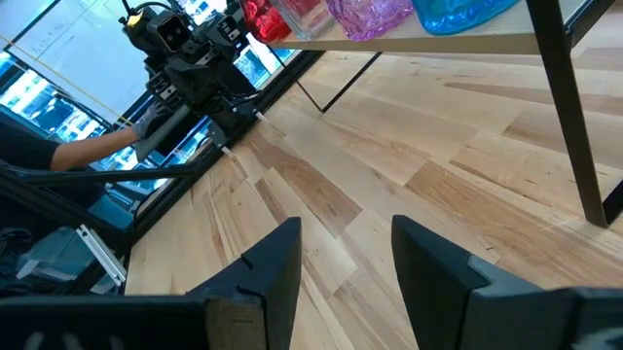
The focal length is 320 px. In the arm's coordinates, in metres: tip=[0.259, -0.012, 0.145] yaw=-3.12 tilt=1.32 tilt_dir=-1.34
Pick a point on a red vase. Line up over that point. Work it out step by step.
Red vase: pixel (269, 29)
Going straight down, the gripper lands: below the picture
Offset right in the picture ≈ -0.078 m
Offset up in the picture ≈ 0.365 m
Picture right, in the arm's axes = (cos(yaw), sin(yaw)) = (cos(-3.12), sin(-3.12)) = (-1.000, -0.022)
Picture up, in the arm's axes = (-sin(yaw), cos(yaw)) = (0.022, -1.000)
Move = offset right × picture right + offset up × picture up = -0.078 × (-1.000, -0.022) + 0.365 × (0.022, -1.000) = (0.086, -0.363) m
Goal = tip + move = (0.259, -0.012) + (0.086, -0.363) = (0.345, -0.375) m
Distance to move = √(0.086² + (-0.363)²) = 0.373 m
Lined up before moving (within 0.02 m)? 0.373 ≥ 0.02, so no
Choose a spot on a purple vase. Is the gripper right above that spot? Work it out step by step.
Purple vase: pixel (366, 17)
Going straight down, the gripper lands: below the picture
Offset right in the picture ≈ 0.036 m
Offset up in the picture ≈ 0.167 m
Picture right, in the arm's axes = (cos(yaw), sin(yaw)) = (cos(-3.12), sin(-3.12)) = (-1.000, -0.022)
Picture up, in the arm's axes = (-sin(yaw), cos(yaw)) = (0.022, -1.000)
Move = offset right × picture right + offset up × picture up = 0.036 × (-1.000, -0.022) + 0.167 × (0.022, -1.000) = (-0.032, -0.168) m
Goal = tip + move = (0.259, -0.012) + (-0.032, -0.168) = (0.227, -0.180) m
Distance to move = √((-0.032)² + (-0.168)²) = 0.171 m
Lined up (within 0.02 m)? 0.171 ≥ 0.02, so no
